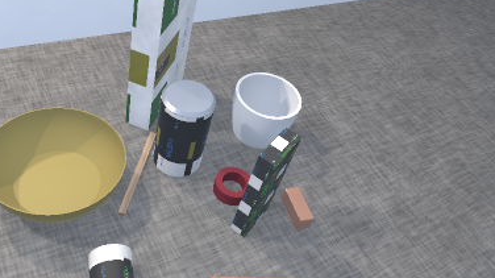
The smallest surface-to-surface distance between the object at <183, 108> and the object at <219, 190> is 29 millimeters.
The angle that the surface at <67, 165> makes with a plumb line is 90°.
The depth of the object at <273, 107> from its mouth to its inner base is 72 millimeters.
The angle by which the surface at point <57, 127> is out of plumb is 30°.
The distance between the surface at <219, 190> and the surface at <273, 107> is 185 millimeters.
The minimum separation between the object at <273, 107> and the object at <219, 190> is 57 millimeters.
